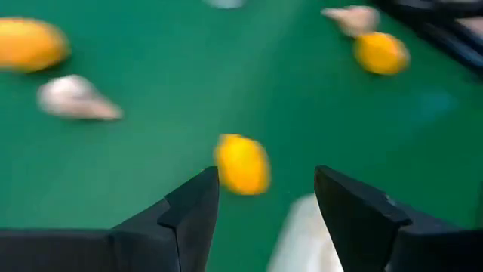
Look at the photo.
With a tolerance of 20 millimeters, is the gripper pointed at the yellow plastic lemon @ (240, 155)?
Nope.
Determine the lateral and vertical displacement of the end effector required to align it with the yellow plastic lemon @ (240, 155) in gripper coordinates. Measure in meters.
left: 0.014 / down: 0.049
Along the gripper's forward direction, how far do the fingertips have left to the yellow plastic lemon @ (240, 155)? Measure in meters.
0.139
